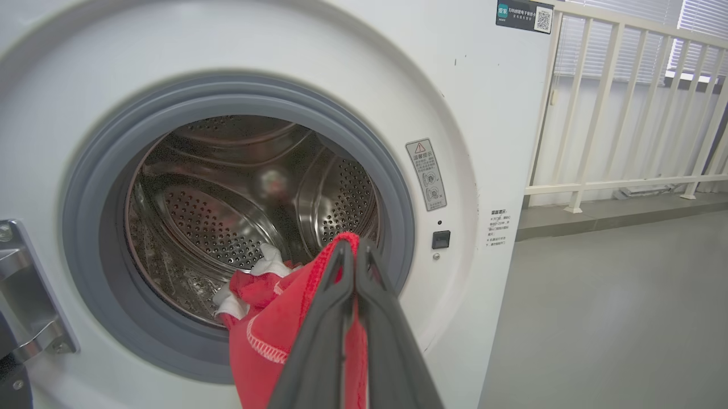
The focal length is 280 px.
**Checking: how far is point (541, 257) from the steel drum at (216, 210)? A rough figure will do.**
around 1129 millimetres

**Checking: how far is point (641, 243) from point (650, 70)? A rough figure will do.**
around 758 millimetres

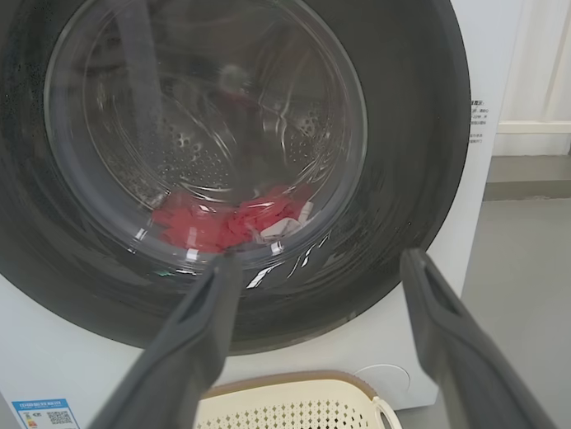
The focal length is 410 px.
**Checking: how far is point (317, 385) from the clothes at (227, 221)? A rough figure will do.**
around 240 millimetres

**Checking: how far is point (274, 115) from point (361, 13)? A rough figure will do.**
around 138 millimetres

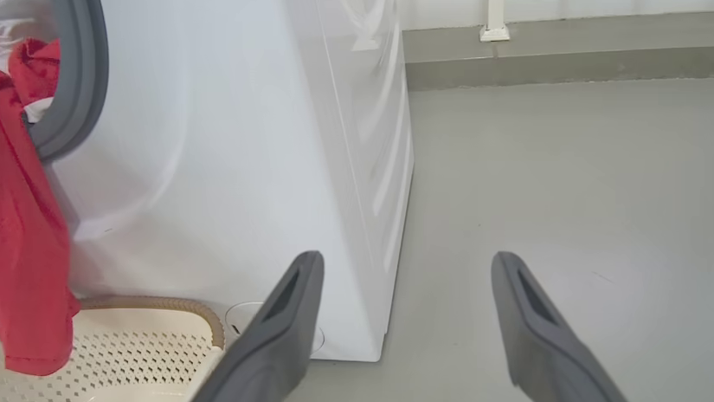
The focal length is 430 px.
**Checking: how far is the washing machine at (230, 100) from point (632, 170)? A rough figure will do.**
around 601 millimetres

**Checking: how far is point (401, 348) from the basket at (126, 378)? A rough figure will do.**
around 311 millimetres

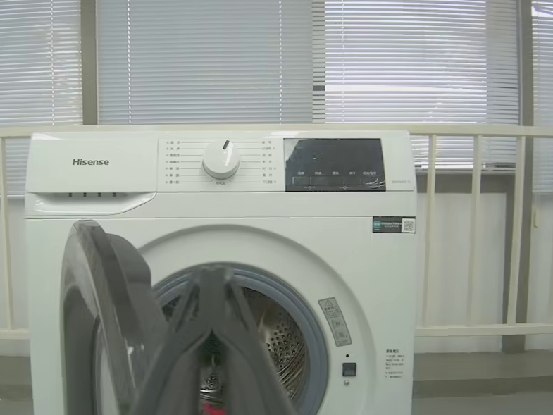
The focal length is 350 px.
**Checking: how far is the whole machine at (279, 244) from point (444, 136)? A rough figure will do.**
around 1048 millimetres

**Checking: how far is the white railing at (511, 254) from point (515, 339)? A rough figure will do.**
around 367 millimetres

